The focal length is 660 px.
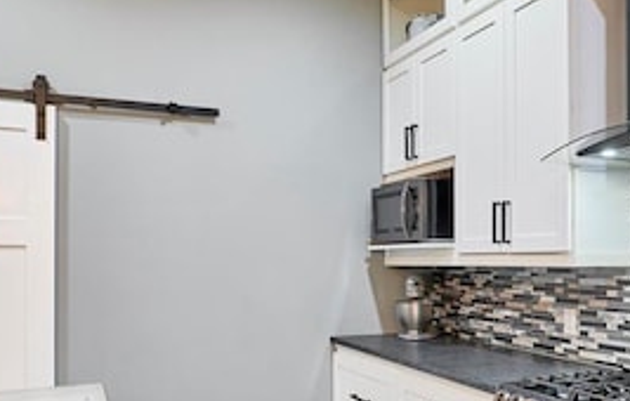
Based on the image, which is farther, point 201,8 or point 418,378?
point 201,8

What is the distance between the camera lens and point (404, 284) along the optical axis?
3.85 meters

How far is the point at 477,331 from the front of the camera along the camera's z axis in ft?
11.2

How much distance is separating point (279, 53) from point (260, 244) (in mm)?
1034

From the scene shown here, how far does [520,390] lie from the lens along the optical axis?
6.65 feet

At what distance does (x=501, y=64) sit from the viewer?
2.74m

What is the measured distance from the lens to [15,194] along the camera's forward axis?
3065 millimetres

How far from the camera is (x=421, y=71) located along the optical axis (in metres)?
3.42

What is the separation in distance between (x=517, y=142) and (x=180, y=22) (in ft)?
6.10

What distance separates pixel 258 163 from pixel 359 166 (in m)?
0.58

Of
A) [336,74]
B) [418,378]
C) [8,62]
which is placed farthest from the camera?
[336,74]

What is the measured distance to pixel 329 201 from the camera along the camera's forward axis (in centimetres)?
370

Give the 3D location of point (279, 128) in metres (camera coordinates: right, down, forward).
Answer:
(-0.17, -0.37, 3.66)

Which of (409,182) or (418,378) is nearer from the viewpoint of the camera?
(418,378)

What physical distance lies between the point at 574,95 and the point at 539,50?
0.85 feet

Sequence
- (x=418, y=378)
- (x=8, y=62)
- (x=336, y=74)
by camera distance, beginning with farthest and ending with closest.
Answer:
(x=336, y=74)
(x=8, y=62)
(x=418, y=378)

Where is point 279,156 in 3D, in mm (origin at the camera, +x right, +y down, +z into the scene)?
(-171, -220, 3645)

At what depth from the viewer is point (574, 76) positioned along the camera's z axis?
2365 mm

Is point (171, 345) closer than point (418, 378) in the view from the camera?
No

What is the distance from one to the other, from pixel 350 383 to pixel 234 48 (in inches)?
72.8

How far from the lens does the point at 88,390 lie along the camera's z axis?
89.3 inches

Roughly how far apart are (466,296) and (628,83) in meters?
1.65

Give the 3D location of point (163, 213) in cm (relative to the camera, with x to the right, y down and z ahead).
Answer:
(-74, 8, 342)
